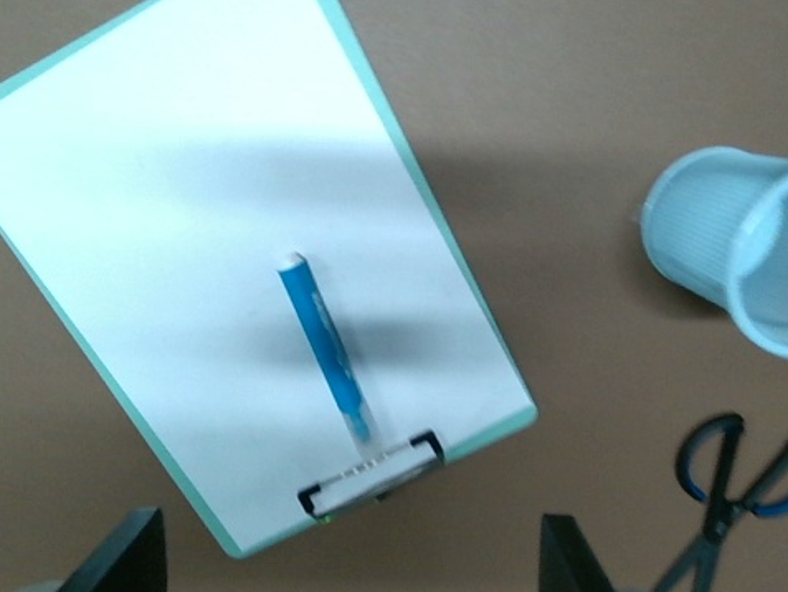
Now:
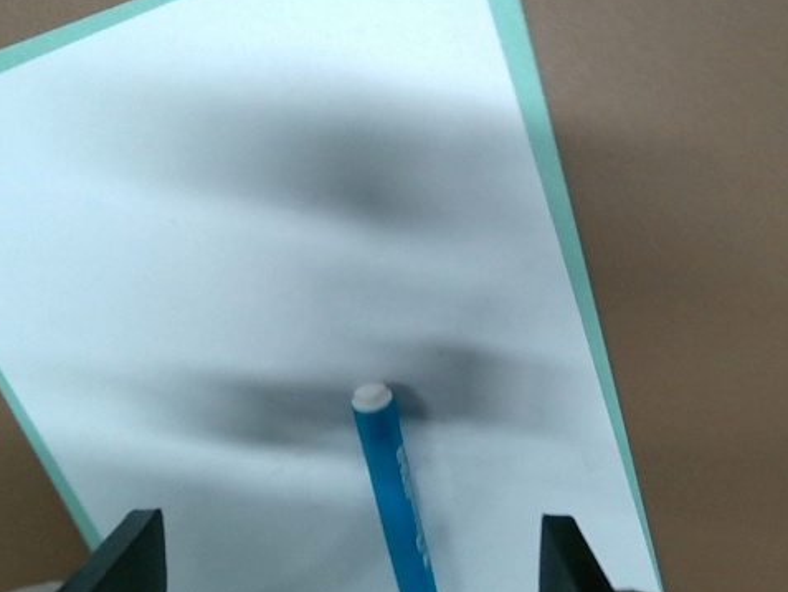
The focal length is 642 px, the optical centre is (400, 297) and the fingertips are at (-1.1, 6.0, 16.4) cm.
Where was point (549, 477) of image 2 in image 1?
[422, 305]
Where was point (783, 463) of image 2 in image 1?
[580, 270]
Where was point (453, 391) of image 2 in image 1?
[343, 253]
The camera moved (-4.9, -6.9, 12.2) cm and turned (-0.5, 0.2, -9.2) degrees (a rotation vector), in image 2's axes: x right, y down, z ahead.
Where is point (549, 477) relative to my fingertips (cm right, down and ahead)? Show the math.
In image 1: (422, 305)
Lens distortion: small
With the camera's turn undone = (422, 305) rotated by (0.5, -0.2, 9.2) degrees = (419, 303)
Parallax in y = 303 - 477 = -174 px
Pixels from centre = 303 - 297 = 6 px
Depth = (focal length * move down - pixels from centre * move ahead) / parallax = (642 * (-6.9) - 6 * 12.2) / (-174) = (-4429.8 - 73.2) / (-174) = -4503 / (-174) = 25.9 cm
Right of the camera = (x - centre x) * depth / focal length = (549 - 400) * 25.9 / 642 = 6.0 cm
Down from the camera = (y - centre y) * depth / focal length = (477 - 297) * 25.9 / 642 = 7.3 cm
From the fingertips = (right, down, depth) - fingertips = (6.0, 7.3, 25.9) - (-1.1, 6.0, 16.4) = (7.1, 1.3, 9.5) cm
Between the fingers? no
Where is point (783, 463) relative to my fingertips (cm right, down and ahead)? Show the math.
In image 1: (580, 270)
Lens distortion: small
With the camera's turn undone = (580, 270) rotated by (0.5, -0.2, 9.2) degrees = (580, 293)
Parallax in x = 580 - 783 = -203 px
Pixels from centre = 580 - 400 = 180 px
Depth = (focal length * move right - pixels from centre * move ahead) / parallax = (642 * (-4.9) - 180 * 12.2) / (-203) = (-3145.8 - 2196) / (-203) = -5341.8 / (-203) = 26.3 cm
Right of the camera ≈ 15.9 cm
Down from the camera ≈ 6.9 cm
From the fingertips = (right, down, depth) - fingertips = (15.9, 6.9, 26.3) - (-1.1, 6.0, 16.4) = (17.0, 0.9, 9.9) cm
Between the fingers? no
